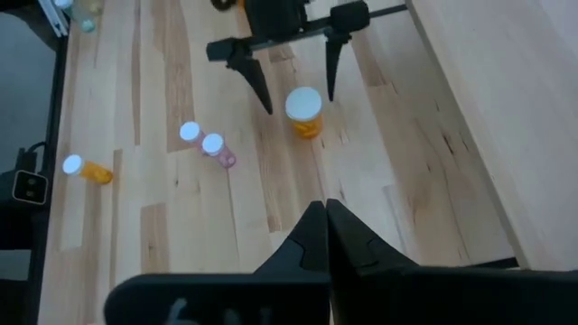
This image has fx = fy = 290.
What's the grasp width for the white cap at (303, 103)? (Unit: millimeters) Answer in JSON.
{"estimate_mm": 44}
i need the depth for the small bottle at (215, 148)
(Unit: millimeters) Answer in JSON.
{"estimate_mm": 360}
Tell me the distance between the small bottle at (215, 148) and the white cap at (303, 103). (Unit: millimeters) Answer in JSON.
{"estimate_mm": 122}
